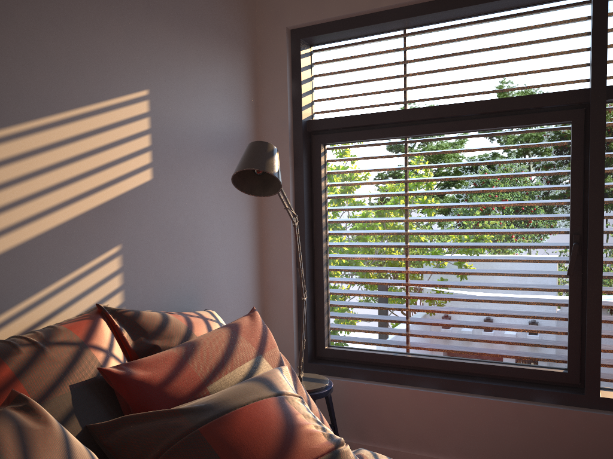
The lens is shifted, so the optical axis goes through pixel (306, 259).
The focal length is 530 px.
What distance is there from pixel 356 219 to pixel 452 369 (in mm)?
958

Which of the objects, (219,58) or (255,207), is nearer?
(219,58)

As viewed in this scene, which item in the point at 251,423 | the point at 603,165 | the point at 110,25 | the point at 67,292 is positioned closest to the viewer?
the point at 251,423

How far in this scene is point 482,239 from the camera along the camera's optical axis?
8.81ft

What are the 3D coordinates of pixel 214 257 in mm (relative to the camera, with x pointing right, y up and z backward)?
(-464, 4, -2657)

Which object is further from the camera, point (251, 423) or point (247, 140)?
point (247, 140)

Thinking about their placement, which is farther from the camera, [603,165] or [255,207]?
[255,207]

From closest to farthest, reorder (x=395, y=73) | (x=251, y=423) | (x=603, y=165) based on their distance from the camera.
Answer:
(x=251, y=423) < (x=603, y=165) < (x=395, y=73)

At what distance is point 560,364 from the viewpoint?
8.43 ft

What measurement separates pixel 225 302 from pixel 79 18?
4.71ft

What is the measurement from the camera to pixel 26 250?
1746mm

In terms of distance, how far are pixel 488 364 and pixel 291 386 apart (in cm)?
136

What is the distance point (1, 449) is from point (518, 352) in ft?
7.58

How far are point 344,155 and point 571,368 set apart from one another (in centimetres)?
159

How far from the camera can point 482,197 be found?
8.76 ft

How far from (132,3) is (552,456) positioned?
8.88 feet

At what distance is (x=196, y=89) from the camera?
251 cm

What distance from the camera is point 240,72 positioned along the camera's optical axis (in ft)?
9.33

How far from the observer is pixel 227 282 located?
277 centimetres

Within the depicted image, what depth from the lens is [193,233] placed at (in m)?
2.51

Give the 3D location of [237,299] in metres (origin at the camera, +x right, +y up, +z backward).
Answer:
(-0.37, -0.22, -2.85)

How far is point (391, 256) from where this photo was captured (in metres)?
2.91

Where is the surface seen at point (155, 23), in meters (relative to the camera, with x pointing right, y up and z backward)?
(-0.65, 1.01, -2.26)
